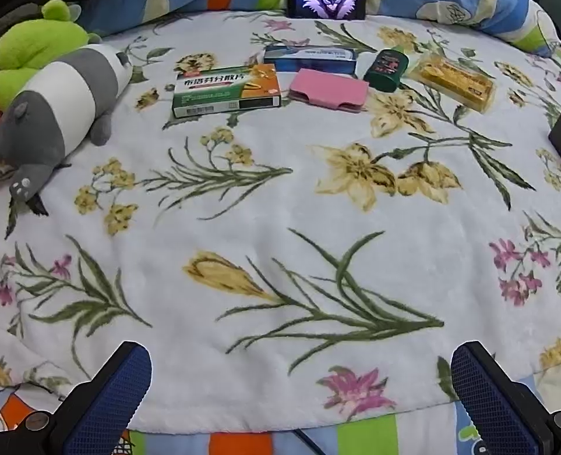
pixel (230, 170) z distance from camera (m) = 0.39
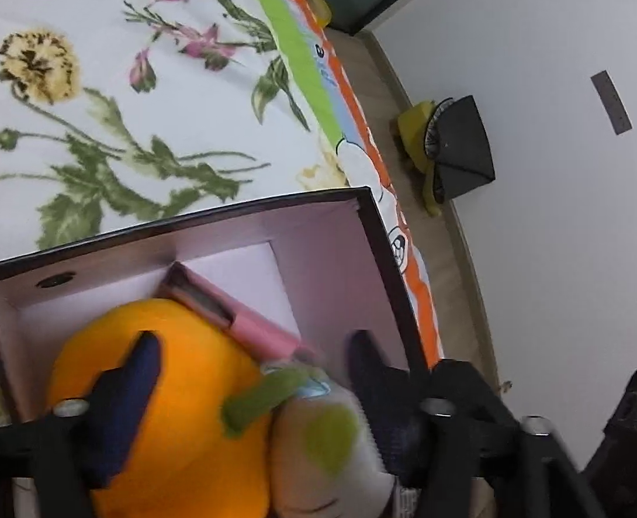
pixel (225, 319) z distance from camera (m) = 0.17
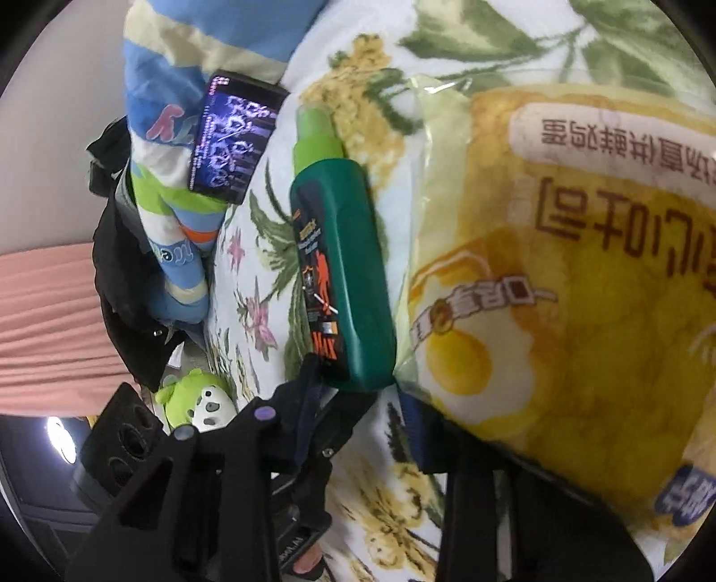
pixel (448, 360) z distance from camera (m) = 0.07
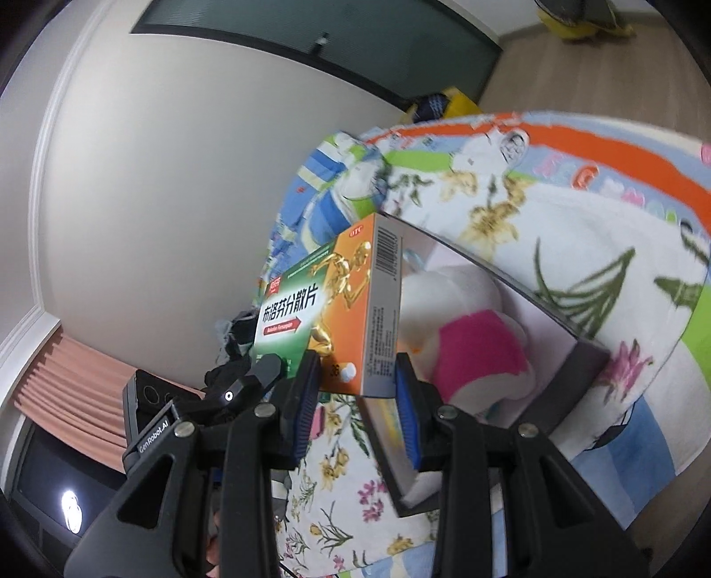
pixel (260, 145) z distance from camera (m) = 1.18
